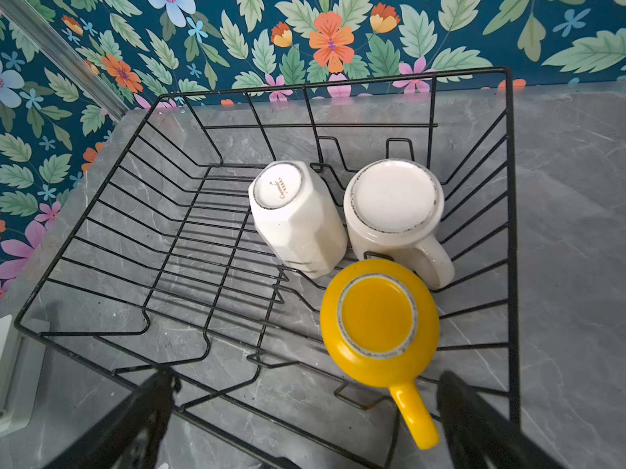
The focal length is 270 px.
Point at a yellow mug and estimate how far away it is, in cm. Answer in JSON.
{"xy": [379, 324], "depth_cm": 17.3}
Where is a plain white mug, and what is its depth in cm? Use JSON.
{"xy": [393, 203], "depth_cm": 22.4}
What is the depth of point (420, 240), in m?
0.213
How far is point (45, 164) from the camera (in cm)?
60.7
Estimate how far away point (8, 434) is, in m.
0.367
